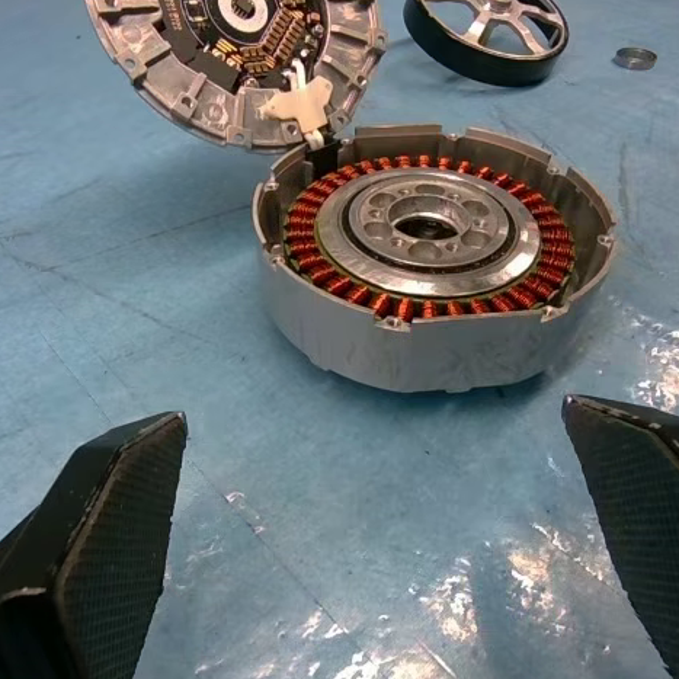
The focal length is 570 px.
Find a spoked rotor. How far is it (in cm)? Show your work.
Location: (486, 23)
Endpoints: (415, 39), (567, 39)
Span in pixels = 567 - 415 = 152 px
Real span ≈ 7.9 cm
Distance from the camera = focal length × real span / span in pixels = 570 × 7.9 / 152 = 29.6 cm
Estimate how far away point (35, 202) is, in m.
0.212
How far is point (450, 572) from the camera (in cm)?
11.8
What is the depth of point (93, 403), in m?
0.147
